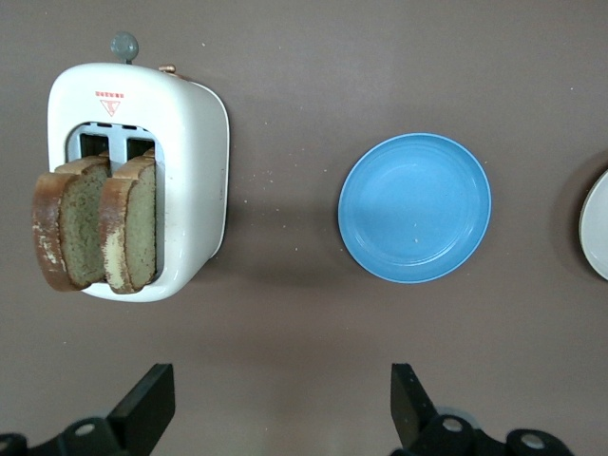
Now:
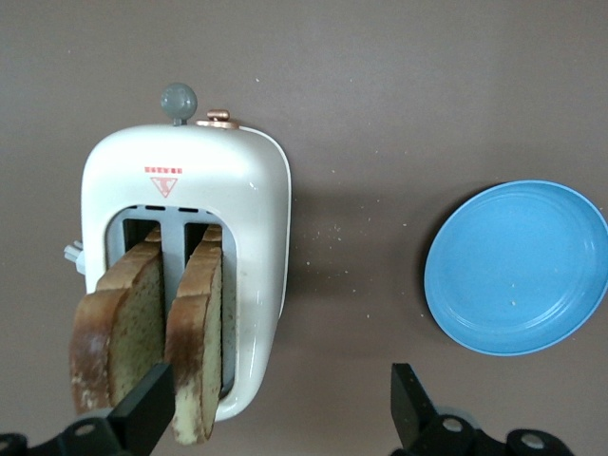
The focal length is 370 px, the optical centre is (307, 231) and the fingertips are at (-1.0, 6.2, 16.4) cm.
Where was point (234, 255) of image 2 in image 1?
[163, 163]
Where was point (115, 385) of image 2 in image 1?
[65, 238]
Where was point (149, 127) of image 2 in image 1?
[100, 64]
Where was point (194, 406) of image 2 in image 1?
[119, 251]
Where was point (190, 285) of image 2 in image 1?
[123, 172]
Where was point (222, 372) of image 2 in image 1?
[156, 261]
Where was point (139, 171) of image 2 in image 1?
[91, 95]
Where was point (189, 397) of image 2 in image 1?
[115, 243]
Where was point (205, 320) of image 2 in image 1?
[130, 193]
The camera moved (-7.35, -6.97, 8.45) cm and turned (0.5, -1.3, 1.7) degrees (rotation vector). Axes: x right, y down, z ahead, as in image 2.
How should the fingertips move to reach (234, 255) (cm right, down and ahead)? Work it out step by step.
Match in image 1: (163, 163)
Lens distortion: small
With the camera's turn undone = (163, 163) rotated by (-0.5, 1.3, -1.7) degrees = (171, 171)
Parallax in y = 171 − 255 = -84 px
Pixels from centre = 171 − 231 = -60 px
Depth = (focal length × move down − pixels from centre × move ahead) ÷ parallax = (370 × (-6.97) − (-60) × 8.45) ÷ (-84) = (-2578.9 − (-507)) ÷ (-84) = -2071.9 ÷ (-84) = 24.7 cm
Right of the camera = (x − centre x) × depth ÷ focal length = (234 − 307) × 24.7 ÷ 370 = -4.9 cm
Down from the camera = (y − centre y) × depth ÷ focal length = (255 − 231) × 24.7 ÷ 370 = 1.6 cm
From the fingertips = (right, down, depth) − fingertips = (-4.9, 1.6, 24.7) − (-1.0, 6.2, 16.4) = (-3.9, -4.6, 8.3) cm
Would the fingertips close on that exact spot? no
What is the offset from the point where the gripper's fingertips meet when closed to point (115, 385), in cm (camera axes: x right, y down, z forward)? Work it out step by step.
Match in image 1: (65, 238)
Lens distortion: small
With the camera's turn undone = (65, 238) rotated by (-0.5, 1.3, -1.7) degrees = (77, 248)
Parallax in y = 248 − 385 = -137 px
Pixels from centre = 248 − 231 = 17 px
Depth = (focal length × move down − pixels from centre × move ahead) ÷ parallax = (370 × (-6.97) − 17 × 8.45) ÷ (-137) = (-2578.9 − 143.65) ÷ (-137) = -2722.55 ÷ (-137) = 19.9 cm
Right of the camera = (x − centre x) × depth ÷ focal length = (115 − 307) × 19.9 ÷ 370 = -10.3 cm
Down from the camera = (y − centre y) × depth ÷ focal length = (385 − 231) × 19.9 ÷ 370 = 8.3 cm
From the fingertips = (right, down, depth) − fingertips = (-10.3, 8.3, 19.9) − (-1.0, 6.2, 16.4) = (-9.3, 2.1, 3.5) cm
Would the fingertips close on that exact spot? no
